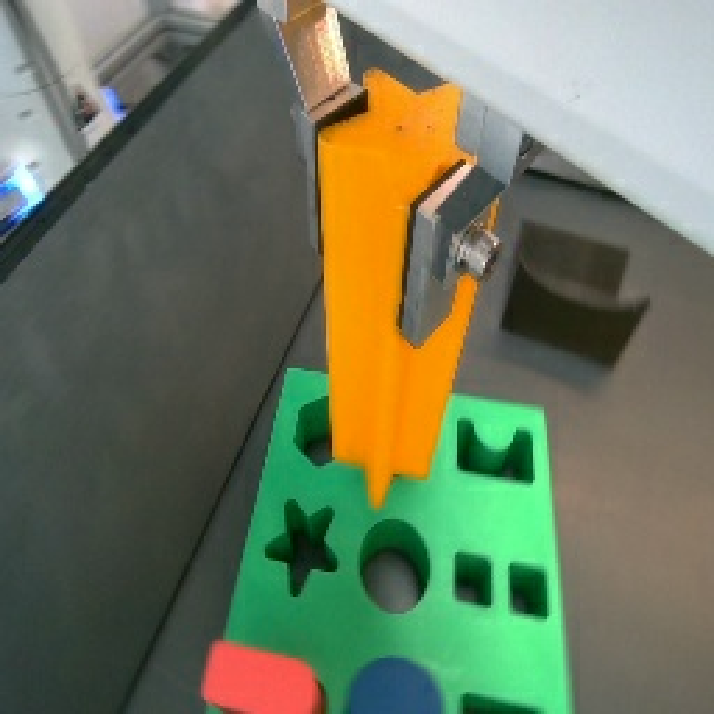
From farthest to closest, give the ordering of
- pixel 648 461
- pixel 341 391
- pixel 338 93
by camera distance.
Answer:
pixel 648 461 > pixel 341 391 > pixel 338 93

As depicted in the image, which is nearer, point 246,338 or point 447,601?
point 447,601

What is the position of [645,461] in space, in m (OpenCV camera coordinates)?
(0.279, 0.071, 0.406)

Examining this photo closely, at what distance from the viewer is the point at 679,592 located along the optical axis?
35.2 centimetres

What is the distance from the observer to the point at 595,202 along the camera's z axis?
1.904ft

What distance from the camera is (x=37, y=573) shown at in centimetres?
29.5

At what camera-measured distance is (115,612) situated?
325 mm

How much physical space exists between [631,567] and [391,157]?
1.222 feet

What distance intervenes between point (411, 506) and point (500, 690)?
108mm

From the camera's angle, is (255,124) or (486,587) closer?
(486,587)

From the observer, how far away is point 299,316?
0.488 metres

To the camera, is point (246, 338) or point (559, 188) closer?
point (246, 338)

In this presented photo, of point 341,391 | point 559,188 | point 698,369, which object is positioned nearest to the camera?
point 341,391

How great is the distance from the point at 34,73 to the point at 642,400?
2.161 ft

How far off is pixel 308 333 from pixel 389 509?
0.652ft

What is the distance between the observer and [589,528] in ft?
1.240

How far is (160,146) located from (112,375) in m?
0.166

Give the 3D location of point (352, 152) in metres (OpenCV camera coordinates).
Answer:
(0.001, -0.044, 0.123)

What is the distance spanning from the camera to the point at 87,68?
50.3 centimetres

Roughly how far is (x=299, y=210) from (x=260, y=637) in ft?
1.121

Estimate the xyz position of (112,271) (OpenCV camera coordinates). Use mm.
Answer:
(-193, -54, 356)

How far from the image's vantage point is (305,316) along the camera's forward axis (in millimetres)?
497

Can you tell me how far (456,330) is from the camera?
0.531 feet
